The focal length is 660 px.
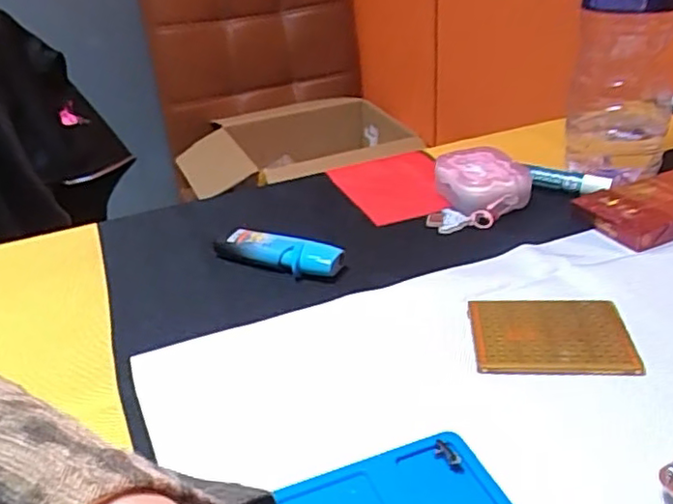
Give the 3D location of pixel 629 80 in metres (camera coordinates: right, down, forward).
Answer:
(0.200, -0.117, 0.450)

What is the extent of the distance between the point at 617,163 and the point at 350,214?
19.1 cm

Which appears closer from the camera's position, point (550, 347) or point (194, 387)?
point (550, 347)

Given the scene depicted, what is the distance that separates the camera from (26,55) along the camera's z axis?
815mm

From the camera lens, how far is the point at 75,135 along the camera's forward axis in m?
0.882

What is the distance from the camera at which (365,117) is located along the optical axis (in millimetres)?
1263

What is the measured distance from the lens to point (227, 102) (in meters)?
1.261

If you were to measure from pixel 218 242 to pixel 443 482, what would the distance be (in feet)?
0.740

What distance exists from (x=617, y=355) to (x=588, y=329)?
20 millimetres

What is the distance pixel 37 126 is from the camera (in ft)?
2.685

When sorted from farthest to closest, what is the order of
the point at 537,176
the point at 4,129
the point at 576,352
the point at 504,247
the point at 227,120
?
the point at 227,120 > the point at 4,129 > the point at 537,176 > the point at 504,247 > the point at 576,352

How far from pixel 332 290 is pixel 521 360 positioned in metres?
0.113

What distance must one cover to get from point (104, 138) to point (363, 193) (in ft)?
1.800

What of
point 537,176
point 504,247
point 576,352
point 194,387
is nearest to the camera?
point 576,352

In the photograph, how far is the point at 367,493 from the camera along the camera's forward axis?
246 millimetres

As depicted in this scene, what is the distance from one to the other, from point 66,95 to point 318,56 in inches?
23.19

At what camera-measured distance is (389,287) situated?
36.8 cm

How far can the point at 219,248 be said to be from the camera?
41.5 cm

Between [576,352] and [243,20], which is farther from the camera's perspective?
[243,20]

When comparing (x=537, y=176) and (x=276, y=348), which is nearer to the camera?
(x=276, y=348)

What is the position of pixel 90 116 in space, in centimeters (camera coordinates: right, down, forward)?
(-34.0, -18.8, 91.1)

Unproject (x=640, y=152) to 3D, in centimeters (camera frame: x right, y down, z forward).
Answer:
(21.1, -7.0, 45.9)

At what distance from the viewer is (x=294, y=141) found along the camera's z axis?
4.180 ft
